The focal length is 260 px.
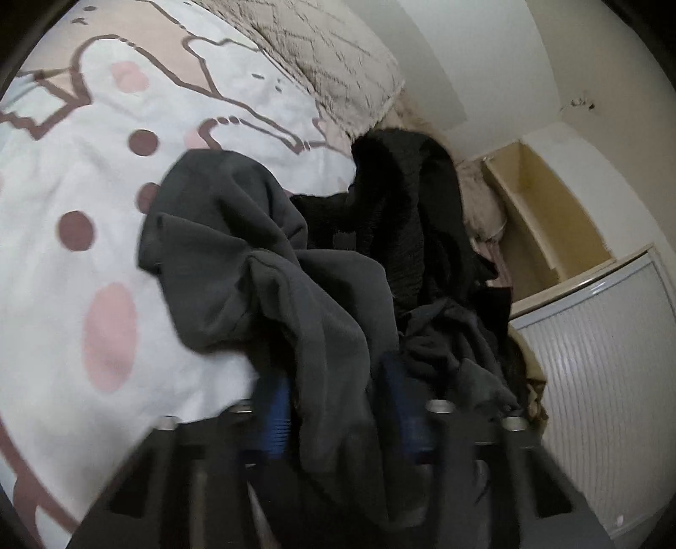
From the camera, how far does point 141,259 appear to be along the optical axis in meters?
0.12

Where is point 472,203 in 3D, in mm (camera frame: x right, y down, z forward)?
(538, -352, 916)

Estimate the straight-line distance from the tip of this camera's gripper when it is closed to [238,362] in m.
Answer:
0.07

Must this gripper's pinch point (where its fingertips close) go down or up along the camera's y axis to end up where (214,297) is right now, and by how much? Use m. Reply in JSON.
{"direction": "up", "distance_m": 0.033}

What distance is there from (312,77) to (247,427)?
0.59 meters

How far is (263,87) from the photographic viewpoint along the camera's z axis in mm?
305

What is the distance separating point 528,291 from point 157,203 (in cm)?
114.7

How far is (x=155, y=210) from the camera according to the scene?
12.5 centimetres

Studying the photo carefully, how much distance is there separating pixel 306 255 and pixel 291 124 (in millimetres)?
308

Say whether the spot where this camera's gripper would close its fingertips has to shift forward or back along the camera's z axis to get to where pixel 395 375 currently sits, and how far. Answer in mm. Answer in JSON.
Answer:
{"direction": "back", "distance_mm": 31}

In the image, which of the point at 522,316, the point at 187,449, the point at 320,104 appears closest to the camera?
the point at 187,449

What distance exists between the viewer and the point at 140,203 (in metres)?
0.13

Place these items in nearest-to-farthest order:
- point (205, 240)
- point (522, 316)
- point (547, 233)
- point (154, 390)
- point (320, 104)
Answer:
point (154, 390), point (205, 240), point (320, 104), point (522, 316), point (547, 233)

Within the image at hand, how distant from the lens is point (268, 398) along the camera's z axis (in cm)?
8.5

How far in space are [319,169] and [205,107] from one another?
0.19 m

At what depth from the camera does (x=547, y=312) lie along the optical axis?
0.70m

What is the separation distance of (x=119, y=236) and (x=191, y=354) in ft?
0.28

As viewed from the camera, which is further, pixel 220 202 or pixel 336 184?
pixel 336 184

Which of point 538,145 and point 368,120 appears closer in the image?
point 368,120

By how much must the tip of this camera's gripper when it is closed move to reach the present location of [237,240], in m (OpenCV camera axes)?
(-0.059, -0.065, 0.009)

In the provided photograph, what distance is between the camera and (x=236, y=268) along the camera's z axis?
138mm

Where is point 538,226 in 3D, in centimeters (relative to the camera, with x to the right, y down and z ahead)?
(101.0, -32.2, 101.4)

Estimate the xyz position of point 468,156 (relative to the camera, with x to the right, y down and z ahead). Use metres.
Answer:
(0.673, -0.697, 1.115)

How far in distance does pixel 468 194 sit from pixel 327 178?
0.81 metres

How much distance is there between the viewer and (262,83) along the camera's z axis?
30.8 cm

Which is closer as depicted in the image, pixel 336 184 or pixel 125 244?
pixel 125 244

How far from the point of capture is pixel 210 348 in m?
0.14
